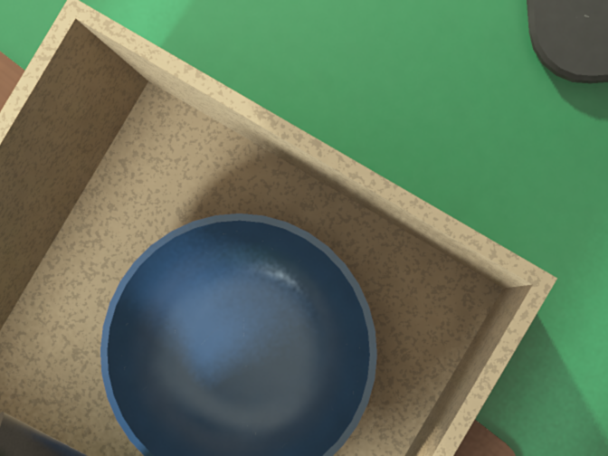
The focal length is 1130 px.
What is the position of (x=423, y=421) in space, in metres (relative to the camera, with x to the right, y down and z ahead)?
(0.053, 0.086, 0.502)

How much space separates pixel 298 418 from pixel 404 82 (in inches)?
6.30

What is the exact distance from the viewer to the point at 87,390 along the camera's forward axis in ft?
1.693

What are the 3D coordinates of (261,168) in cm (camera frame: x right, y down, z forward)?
(-2.0, -2.7, 51.5)

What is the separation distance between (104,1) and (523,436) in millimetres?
279

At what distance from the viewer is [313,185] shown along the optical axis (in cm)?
51.3

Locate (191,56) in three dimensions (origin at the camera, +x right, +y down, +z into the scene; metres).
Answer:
(-0.053, -0.080, 0.528)

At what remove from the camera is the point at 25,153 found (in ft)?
1.420

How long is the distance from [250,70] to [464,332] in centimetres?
15.6

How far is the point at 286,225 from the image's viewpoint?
48.2cm

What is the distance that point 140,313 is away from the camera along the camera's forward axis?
0.501m

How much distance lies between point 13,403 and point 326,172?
7.64 inches

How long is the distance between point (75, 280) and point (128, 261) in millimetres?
26

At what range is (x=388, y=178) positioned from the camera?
1.692 feet

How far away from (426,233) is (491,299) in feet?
0.240

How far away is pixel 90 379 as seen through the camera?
51.6 centimetres

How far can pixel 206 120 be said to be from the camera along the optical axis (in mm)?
519

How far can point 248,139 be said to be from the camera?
51.7 cm
